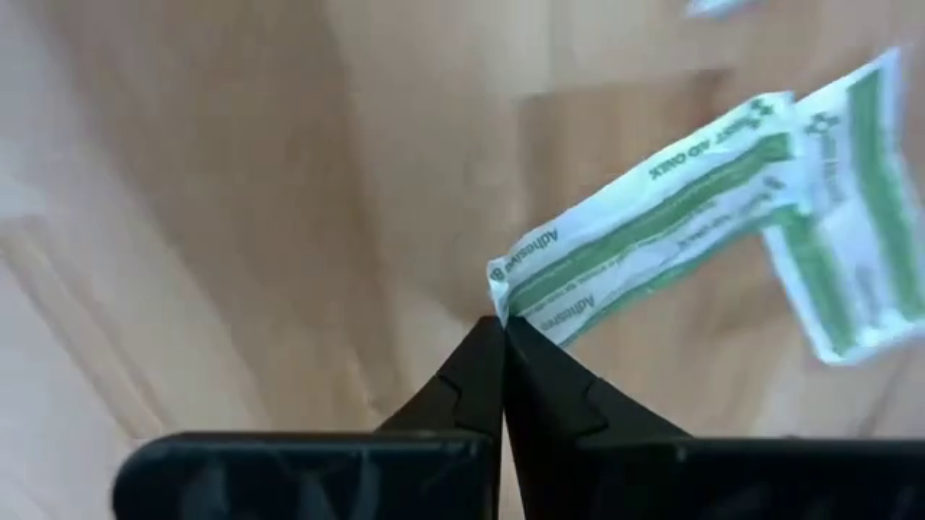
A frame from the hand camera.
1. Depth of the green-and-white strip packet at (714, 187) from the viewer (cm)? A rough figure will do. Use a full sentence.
Seen from the camera, the green-and-white strip packet at (714, 187) lies at a depth of 10cm.
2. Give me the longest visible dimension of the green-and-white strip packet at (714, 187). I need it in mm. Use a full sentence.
In the real world, the longest dimension of the green-and-white strip packet at (714, 187) is about 77mm.
